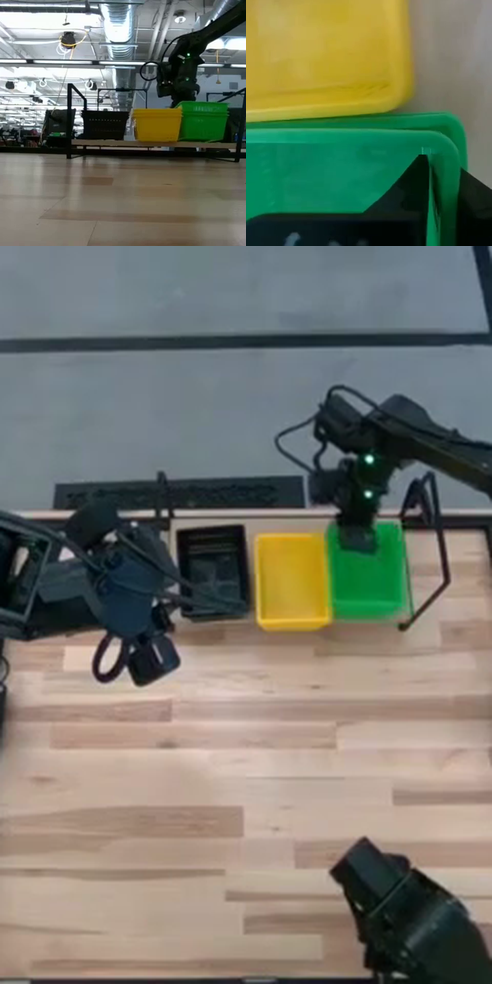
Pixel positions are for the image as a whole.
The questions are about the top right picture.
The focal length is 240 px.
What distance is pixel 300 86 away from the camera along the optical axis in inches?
6.73

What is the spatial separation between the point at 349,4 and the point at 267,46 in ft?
0.211

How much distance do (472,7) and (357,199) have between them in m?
0.142

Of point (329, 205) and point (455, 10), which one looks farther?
point (329, 205)

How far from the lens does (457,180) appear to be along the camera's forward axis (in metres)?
0.069

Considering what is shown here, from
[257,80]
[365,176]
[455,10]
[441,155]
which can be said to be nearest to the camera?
[441,155]

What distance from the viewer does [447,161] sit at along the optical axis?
70 millimetres

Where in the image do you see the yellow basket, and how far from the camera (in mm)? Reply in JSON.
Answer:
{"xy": [289, 57], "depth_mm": 170}

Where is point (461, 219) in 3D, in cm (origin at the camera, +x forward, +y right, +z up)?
(6.2, 2.6, -2.7)

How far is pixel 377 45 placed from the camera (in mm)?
149

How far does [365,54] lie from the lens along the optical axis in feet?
0.500

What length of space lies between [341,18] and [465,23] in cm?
7.7

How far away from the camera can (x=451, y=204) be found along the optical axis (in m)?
0.070

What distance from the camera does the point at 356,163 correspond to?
157mm

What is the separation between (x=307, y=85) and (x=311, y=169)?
0.190 feet

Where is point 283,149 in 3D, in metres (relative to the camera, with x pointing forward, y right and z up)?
(0.170, -0.056, -0.018)

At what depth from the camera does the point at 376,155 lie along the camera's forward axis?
0.150 meters

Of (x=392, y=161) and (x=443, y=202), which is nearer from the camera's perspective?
(x=443, y=202)
